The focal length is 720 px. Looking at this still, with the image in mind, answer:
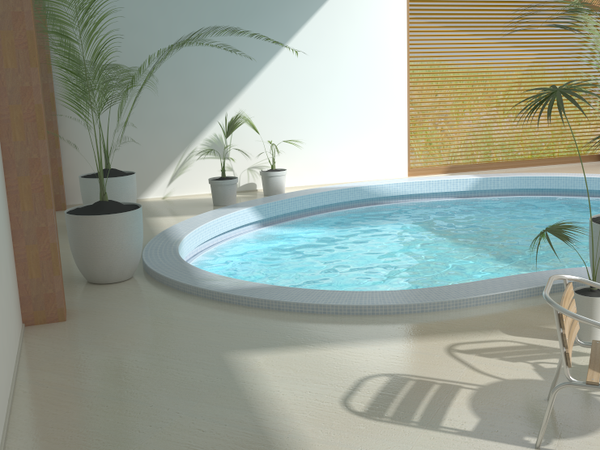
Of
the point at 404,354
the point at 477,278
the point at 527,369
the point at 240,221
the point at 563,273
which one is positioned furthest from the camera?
the point at 240,221

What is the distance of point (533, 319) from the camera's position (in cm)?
509

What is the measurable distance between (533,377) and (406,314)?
1.32 m

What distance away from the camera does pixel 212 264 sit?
7.98 metres

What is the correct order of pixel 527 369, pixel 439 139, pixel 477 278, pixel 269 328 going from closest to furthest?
1. pixel 527 369
2. pixel 269 328
3. pixel 477 278
4. pixel 439 139

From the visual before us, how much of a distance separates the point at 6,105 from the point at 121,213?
1454mm

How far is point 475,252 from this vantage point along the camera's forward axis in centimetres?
805

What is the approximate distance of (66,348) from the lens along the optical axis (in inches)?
194

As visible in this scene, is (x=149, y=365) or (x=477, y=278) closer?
(x=149, y=365)

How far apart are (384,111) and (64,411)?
8586 mm

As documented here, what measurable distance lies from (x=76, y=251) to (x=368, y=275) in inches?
111

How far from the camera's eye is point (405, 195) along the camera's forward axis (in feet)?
37.0

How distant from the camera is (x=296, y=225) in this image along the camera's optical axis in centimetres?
984

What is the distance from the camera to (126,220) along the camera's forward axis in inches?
248

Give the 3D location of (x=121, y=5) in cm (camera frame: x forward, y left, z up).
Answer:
(1017, 249, 307)

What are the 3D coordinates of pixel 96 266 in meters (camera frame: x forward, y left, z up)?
(6.31, 1.75, -0.36)

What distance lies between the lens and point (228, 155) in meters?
11.0

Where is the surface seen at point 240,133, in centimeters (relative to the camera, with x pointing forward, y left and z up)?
(1101, 91, 140)

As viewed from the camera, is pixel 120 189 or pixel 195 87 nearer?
pixel 120 189

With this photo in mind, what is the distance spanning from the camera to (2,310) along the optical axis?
4.28 metres

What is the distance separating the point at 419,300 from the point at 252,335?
4.22 ft

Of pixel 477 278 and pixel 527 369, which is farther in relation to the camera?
pixel 477 278

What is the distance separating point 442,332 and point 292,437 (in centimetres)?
171
